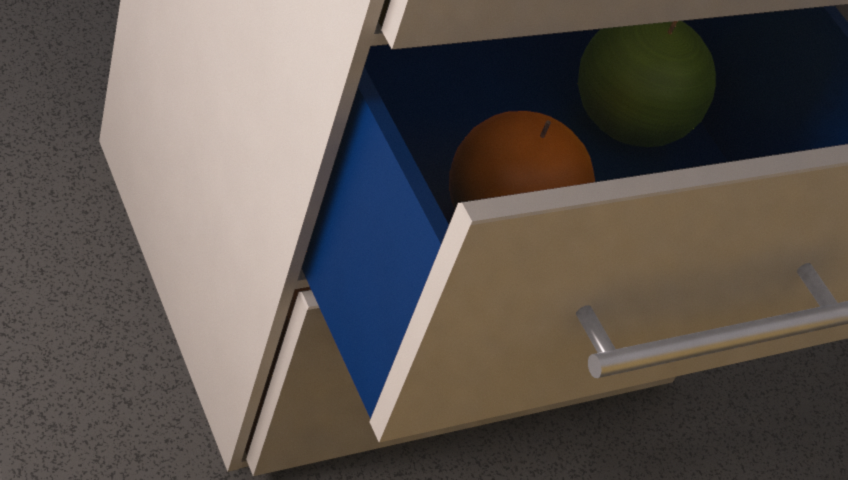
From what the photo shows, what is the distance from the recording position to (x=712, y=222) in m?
0.704

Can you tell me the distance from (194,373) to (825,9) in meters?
0.423

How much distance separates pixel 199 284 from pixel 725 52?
338 millimetres

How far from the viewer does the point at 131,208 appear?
101.6 centimetres

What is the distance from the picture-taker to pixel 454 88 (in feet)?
3.011

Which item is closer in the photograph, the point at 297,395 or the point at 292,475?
the point at 297,395

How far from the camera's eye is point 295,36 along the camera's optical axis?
2.402 feet

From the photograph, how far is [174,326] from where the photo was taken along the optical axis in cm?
96.9

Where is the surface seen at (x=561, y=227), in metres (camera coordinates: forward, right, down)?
(0.656, 0.058, -0.005)

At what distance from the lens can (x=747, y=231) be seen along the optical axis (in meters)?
0.724

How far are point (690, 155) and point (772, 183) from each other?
23.6 cm

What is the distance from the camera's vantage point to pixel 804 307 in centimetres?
81.3

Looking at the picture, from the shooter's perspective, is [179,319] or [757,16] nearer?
[757,16]

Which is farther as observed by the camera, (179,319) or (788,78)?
(179,319)

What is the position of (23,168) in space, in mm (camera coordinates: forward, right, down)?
(1029, -263, -47)

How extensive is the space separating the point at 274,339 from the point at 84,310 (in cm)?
19.1

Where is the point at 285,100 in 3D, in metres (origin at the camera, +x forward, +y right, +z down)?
(0.755, -0.067, -0.067)

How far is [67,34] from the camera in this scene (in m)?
1.122

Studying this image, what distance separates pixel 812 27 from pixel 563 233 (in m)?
0.273

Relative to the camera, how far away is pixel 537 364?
2.436ft

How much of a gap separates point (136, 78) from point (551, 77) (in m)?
0.255
